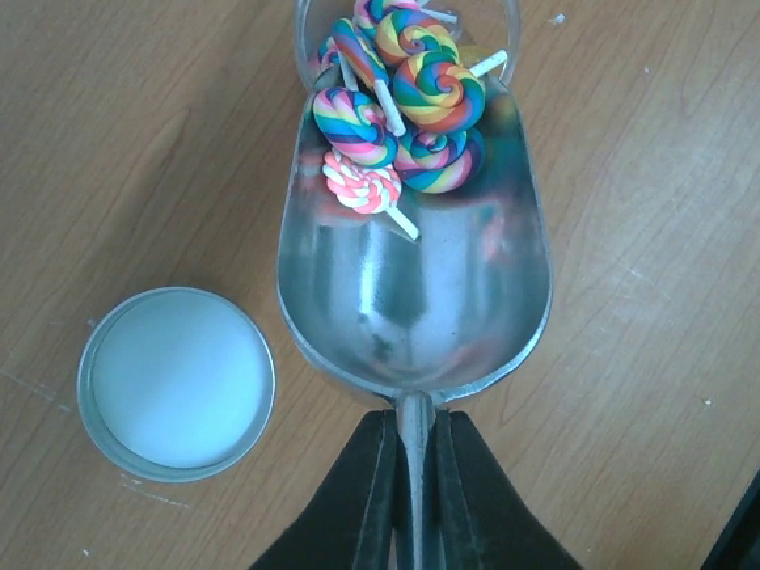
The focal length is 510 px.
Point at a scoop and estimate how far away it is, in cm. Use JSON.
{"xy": [421, 324], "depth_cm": 11.6}
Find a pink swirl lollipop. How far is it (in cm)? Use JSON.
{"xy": [371, 190], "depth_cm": 13.0}
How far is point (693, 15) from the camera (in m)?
0.250
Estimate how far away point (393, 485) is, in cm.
7.6
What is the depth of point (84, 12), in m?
0.233
